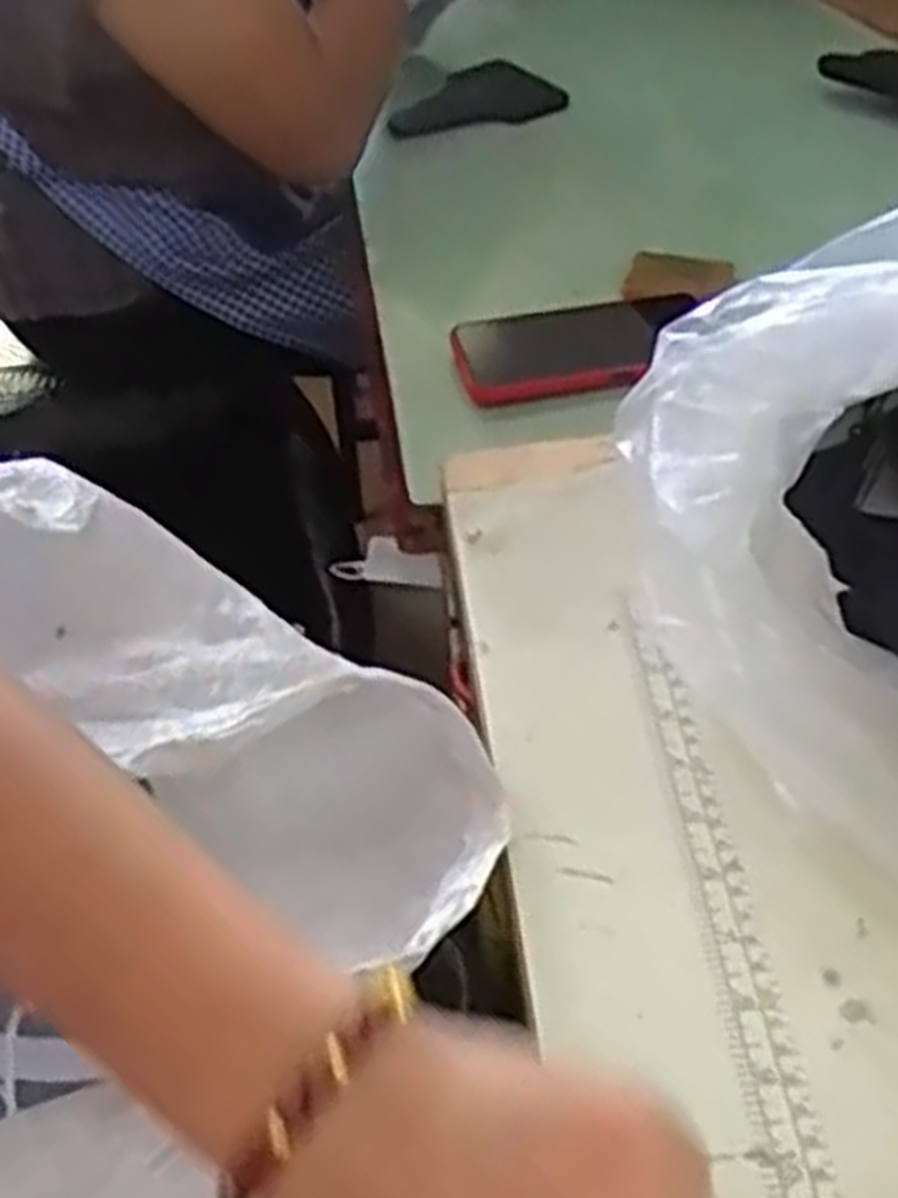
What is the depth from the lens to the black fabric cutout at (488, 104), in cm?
104.8
